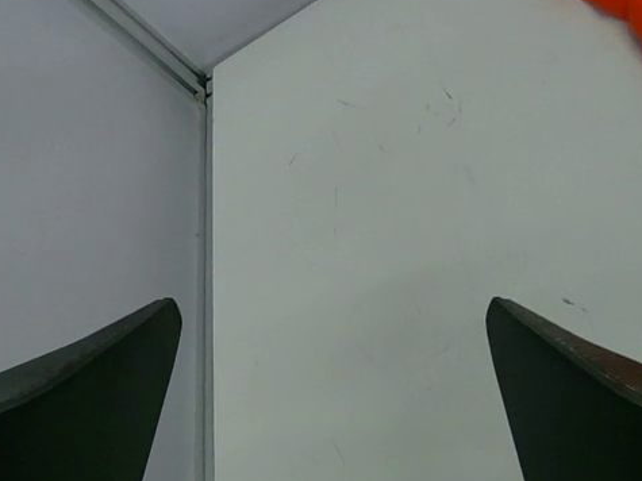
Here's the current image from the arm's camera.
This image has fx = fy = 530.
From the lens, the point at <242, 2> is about 0.639 meters away.
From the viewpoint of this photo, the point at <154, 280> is 0.536 meters away.
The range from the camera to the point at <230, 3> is 0.639 meters.
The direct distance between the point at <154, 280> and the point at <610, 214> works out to 0.410 meters.
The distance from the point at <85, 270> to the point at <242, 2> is 0.372 meters.
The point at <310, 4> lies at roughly 0.630 meters from the camera.
